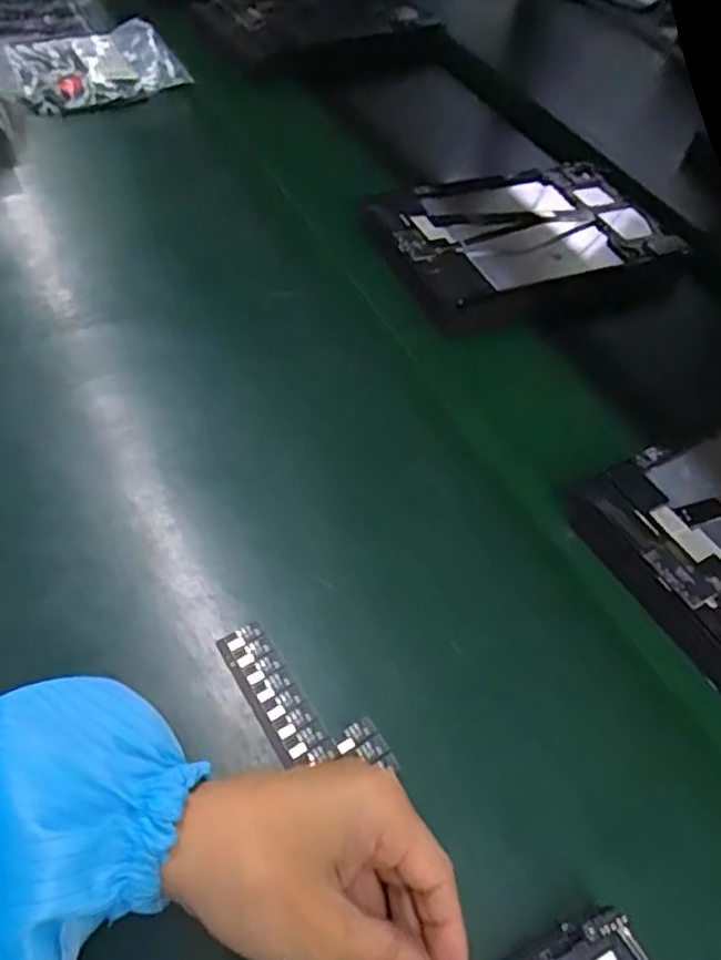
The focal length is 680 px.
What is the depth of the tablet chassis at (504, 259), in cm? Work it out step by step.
Endpoints: (404, 284), (679, 236)
Actual size ≈ 22.5 cm
Size in the image = √((679 − 404)² + (284 − 236)²) = 279 px
Depth = focal length × actual size / size in the image = 680 × 22.5 / 279 = 54.8 cm
